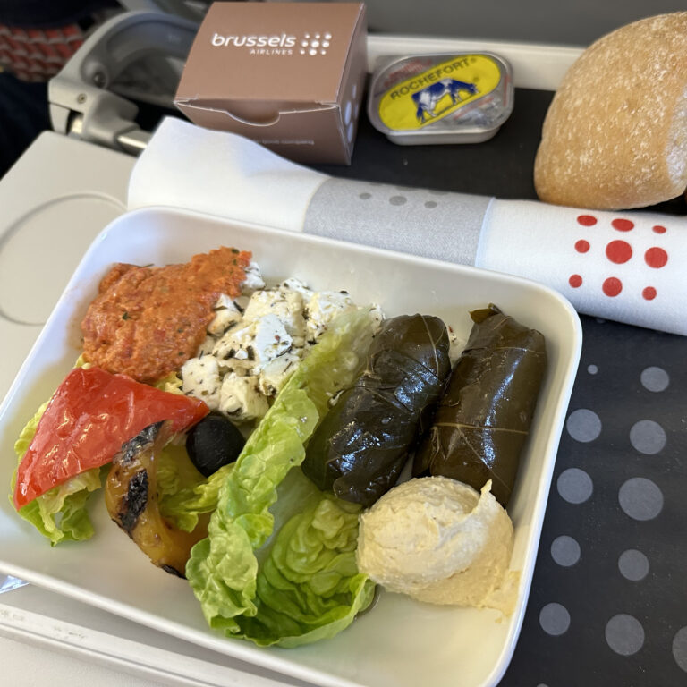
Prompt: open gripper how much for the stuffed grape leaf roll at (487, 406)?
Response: 2.8cm

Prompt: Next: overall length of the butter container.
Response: 5.8cm

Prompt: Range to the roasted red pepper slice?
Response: 23.5cm

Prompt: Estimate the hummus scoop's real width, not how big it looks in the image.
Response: 4.7cm

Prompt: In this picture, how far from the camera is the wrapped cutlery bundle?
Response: 27.4cm

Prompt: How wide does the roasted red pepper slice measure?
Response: 2.8cm

